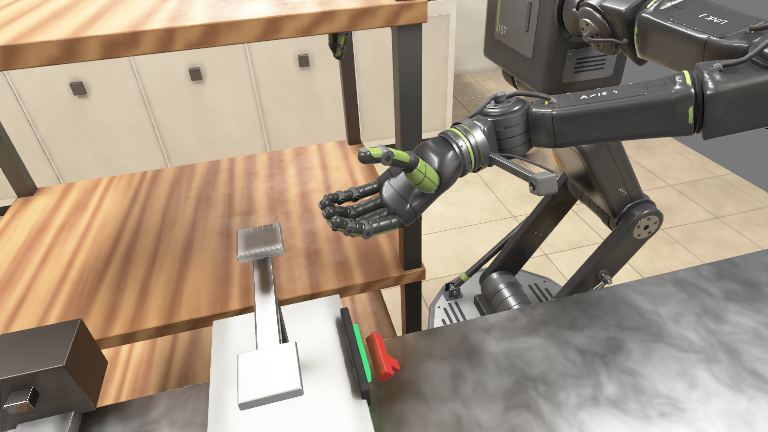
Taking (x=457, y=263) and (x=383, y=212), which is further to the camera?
(x=457, y=263)

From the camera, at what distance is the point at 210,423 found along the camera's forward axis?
47.4 cm

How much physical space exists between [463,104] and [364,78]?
44.11 inches

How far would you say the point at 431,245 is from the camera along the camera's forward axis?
2180mm

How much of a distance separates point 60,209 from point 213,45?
2.215ft

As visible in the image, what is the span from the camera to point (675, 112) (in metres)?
0.485

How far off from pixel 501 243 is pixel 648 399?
3.164 ft

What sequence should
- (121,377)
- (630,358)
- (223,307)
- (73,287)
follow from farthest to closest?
1. (121,377)
2. (73,287)
3. (223,307)
4. (630,358)

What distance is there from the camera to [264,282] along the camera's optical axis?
0.481 meters

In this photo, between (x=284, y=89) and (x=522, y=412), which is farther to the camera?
(x=284, y=89)

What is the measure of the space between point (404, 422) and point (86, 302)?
1.744 ft

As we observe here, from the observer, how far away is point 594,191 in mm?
1152

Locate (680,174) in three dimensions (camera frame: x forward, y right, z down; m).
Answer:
(2.578, 1.617, -0.226)

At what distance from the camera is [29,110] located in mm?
2287

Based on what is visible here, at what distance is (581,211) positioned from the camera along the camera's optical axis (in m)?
2.342

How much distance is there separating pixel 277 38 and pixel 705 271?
0.681 m

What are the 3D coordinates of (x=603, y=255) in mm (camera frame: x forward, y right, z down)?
(1179, 548, 99)

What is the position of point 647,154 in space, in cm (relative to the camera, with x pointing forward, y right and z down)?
(277.1, 154.5, -36.1)

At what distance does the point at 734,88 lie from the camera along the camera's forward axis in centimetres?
45.5

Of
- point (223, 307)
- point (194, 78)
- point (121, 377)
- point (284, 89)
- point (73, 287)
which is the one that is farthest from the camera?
point (284, 89)

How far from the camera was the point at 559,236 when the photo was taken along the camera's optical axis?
2.191 metres

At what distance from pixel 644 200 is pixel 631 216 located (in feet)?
0.181

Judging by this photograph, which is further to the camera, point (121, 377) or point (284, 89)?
point (284, 89)
